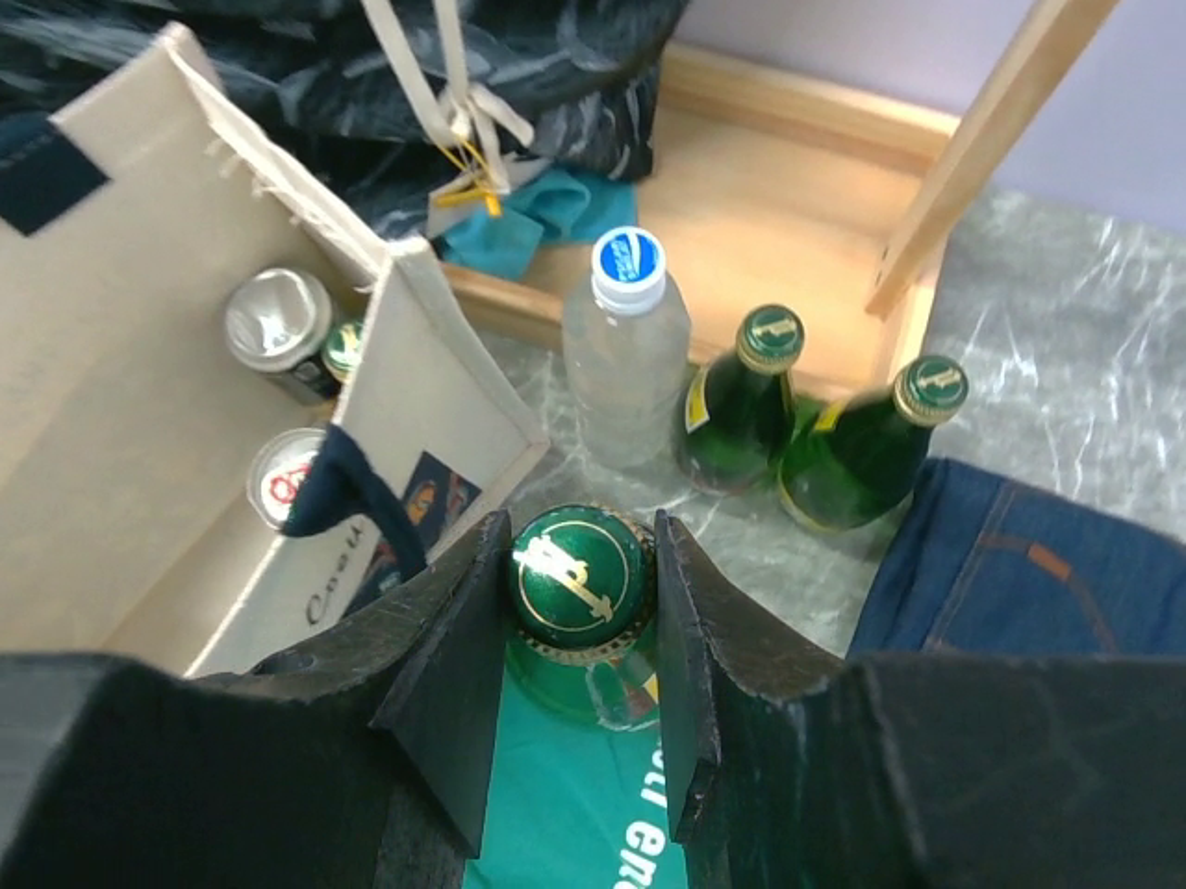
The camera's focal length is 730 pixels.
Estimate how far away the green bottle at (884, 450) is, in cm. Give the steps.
Physical size ≈ 5.4 cm
Opposite edges: (836, 402), (914, 479)
Size in the image = √((914 − 836)² + (479 − 402)²) = 110 px
Distance = focal length × physical size ÷ size in the image = 730 × 5.4 ÷ 110 = 35.8 cm
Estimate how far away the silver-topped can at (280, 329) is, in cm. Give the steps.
Physical size ≈ 5.9 cm
Opposite edges: (275, 269), (285, 387)
Size in the image = √((285 − 275)² + (387 − 269)²) = 118 px
Distance = focal length × physical size ÷ size in the image = 730 × 5.9 ÷ 118 = 36.5 cm
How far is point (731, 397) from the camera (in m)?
0.354
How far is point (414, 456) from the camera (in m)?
0.320
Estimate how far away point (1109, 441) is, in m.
0.484
